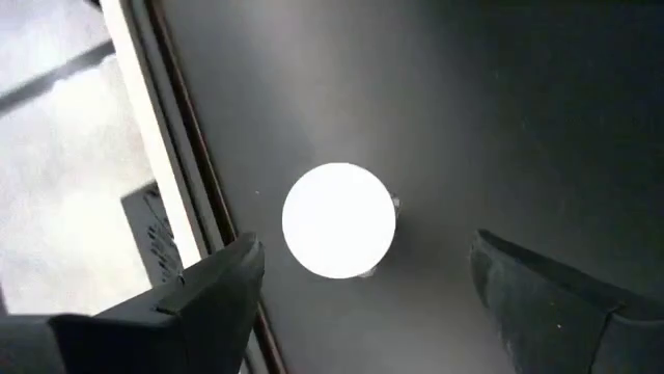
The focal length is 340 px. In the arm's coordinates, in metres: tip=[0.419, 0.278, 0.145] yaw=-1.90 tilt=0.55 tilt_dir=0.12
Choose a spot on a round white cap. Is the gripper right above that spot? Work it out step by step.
Round white cap: pixel (338, 220)
Where the gripper would land: (375, 247)
Gap right in the picture ~ -0.014 m
Gap up in the picture ~ 0.010 m
Picture right, in the arm's axes = (cos(yaw), sin(yaw)) = (cos(-1.90), sin(-1.90)) = (-0.323, -0.946)
Picture up, in the arm's axes = (-sin(yaw), cos(yaw)) = (0.946, -0.323)
Move = gap right * picture right + gap up * picture up = -0.014 * (-0.323, -0.946) + 0.010 * (0.946, -0.323) = (0.014, 0.010) m
Target = tip + move = (0.419, 0.278) + (0.014, 0.010) = (0.433, 0.288) m
Distance to move = sqrt(0.014**2 + 0.010**2) = 0.017 m
Lined up (within 0.02 m)? 0.017 < 0.02, so yes
